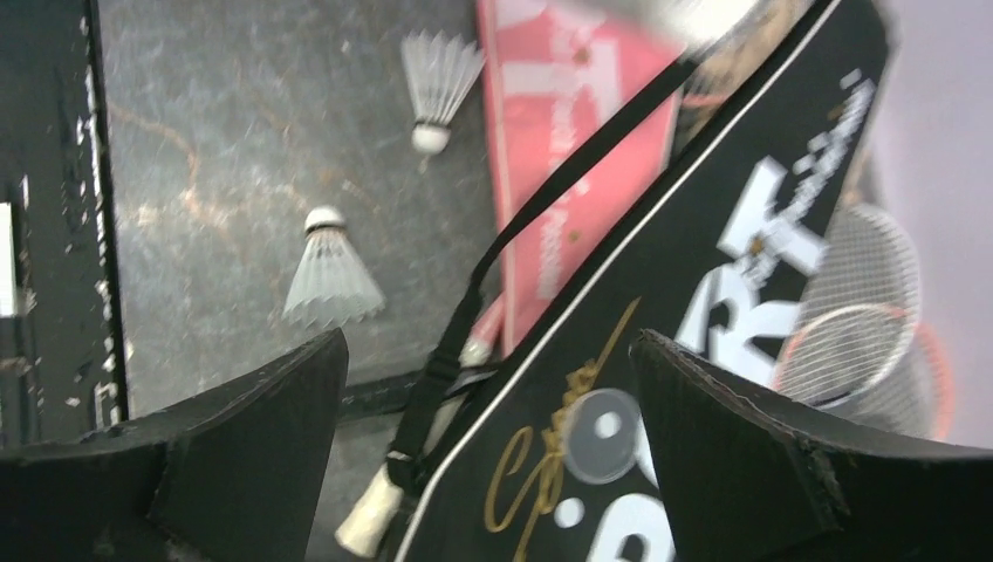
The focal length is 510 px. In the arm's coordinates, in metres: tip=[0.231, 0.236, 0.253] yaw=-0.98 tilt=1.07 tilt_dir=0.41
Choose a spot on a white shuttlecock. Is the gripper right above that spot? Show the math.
White shuttlecock: at (443, 63)
Spot straight below the gripper: (389, 352)
Gap right in the picture ≈ 0.025 m
Gap up in the picture ≈ 0.205 m
Picture right, in the arm's axes = (cos(yaw), sin(yaw)) = (cos(-0.98), sin(-0.98)) = (0.557, -0.830)
Picture up, in the arm's axes = (-sin(yaw), cos(yaw)) = (0.830, 0.557)
Move = gap right × picture right + gap up × picture up = 0.025 × (0.557, -0.830) + 0.205 × (0.830, 0.557) = (0.184, 0.093) m
Target = tip + move = (0.231, 0.236) + (0.184, 0.093) = (0.415, 0.329) m
Distance to move = √(0.184² + 0.093²) = 0.206 m
Lined up (within 0.02 m)? 0.206 ≥ 0.02, so no
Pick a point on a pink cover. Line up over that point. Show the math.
Pink cover: at (570, 61)
Spot straight below the gripper: (389, 352)
Gap right in the picture ≈ 0.129 m
Gap up in the picture ≈ 0.228 m
Picture right, in the arm's axes = (cos(yaw), sin(yaw)) = (cos(-0.98), sin(-0.98)) = (0.557, -0.830)
Picture up, in the arm's axes = (-sin(yaw), cos(yaw)) = (0.830, 0.557)
Move = gap right × picture right + gap up × picture up = 0.129 × (0.557, -0.830) + 0.228 × (0.830, 0.557) = (0.261, 0.020) m
Target = tip + move = (0.231, 0.236) + (0.261, 0.020) = (0.492, 0.256) m
Distance to move = √(0.261² + 0.020²) = 0.262 m
Lined up before the move (within 0.02 m)? 0.262 ≥ 0.02, so no
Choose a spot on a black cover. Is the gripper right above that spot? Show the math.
Black cover: at (508, 508)
Spot straight below the gripper: (389, 352)
Gap right in the picture ≈ 0.075 m
Gap up in the picture ≈ -0.102 m
Picture right, in the arm's axes = (cos(yaw), sin(yaw)) = (cos(-0.98), sin(-0.98)) = (0.557, -0.830)
Picture up, in the arm's axes = (-sin(yaw), cos(yaw)) = (0.830, 0.557)
Move = gap right × picture right + gap up × picture up = 0.075 × (0.557, -0.830) + (-0.102) × (0.830, 0.557) = (-0.043, -0.119) m
Target = tip + move = (0.231, 0.236) + (-0.043, -0.119) = (0.188, 0.117) m
Distance to move = √((-0.043)² + (-0.119)²) = 0.127 m
Lined up (within 0.02 m)? 0.127 ≥ 0.02, so no
